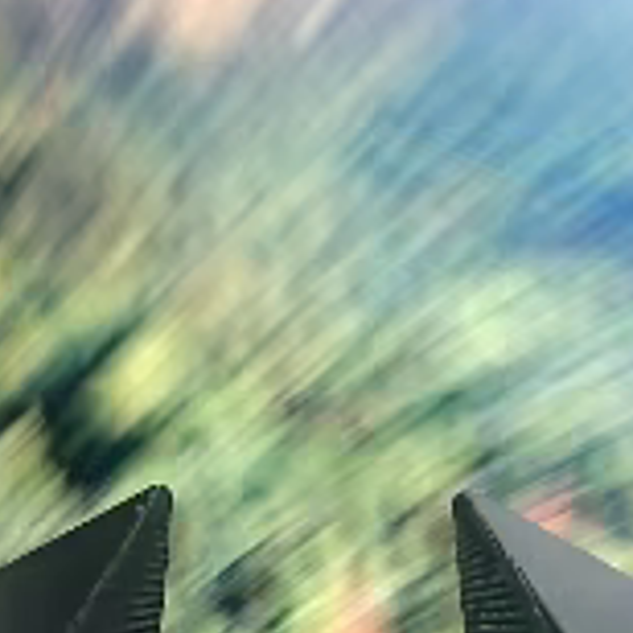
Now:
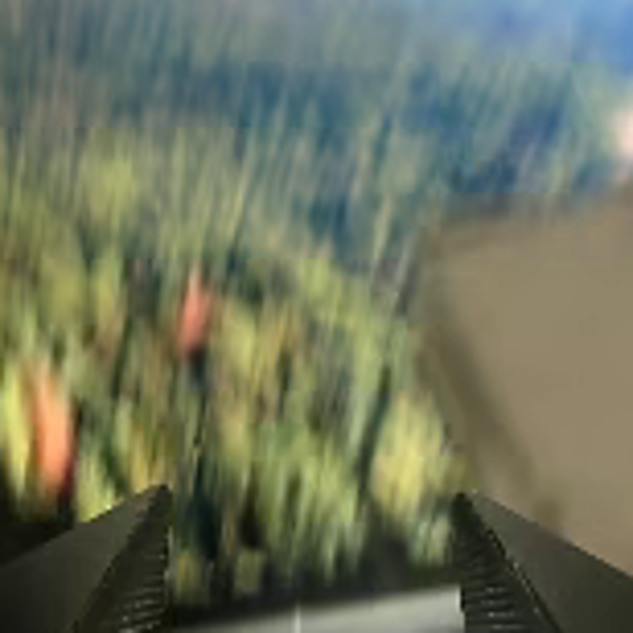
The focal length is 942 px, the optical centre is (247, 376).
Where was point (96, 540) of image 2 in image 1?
on the gripper
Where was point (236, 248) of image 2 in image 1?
[581, 461]
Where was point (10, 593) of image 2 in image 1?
on the gripper
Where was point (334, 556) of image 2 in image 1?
out of view
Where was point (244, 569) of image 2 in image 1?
out of view
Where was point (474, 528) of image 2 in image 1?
on the gripper
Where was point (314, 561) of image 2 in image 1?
out of view
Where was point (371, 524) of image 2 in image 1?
out of view
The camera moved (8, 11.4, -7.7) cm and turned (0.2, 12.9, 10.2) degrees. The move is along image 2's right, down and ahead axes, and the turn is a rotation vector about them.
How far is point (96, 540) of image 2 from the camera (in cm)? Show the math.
Same point in image 1: it moves with the camera, so can't triangulate
Depth by eye ≈ 13.5 cm
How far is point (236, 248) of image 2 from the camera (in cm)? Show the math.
Same point in image 1: (581, 461)
Lens distortion: small
Corrected for the turn = (581, 461) rotated by (-0.2, -12.9, -10.2) degrees = (367, 421)
Parallax in y = 421 - 248 = 173 px
Pixels from centre = 421 - 376 = 45 px
Depth = (focal length × move down - pixels from centre × move ahead) / parallax = (942 × 11.4 - 45 × (-7.7)) / 173 = (10738.8 - (-346.5)) / 173 = 11085.3 / 173 = 64.1 cm
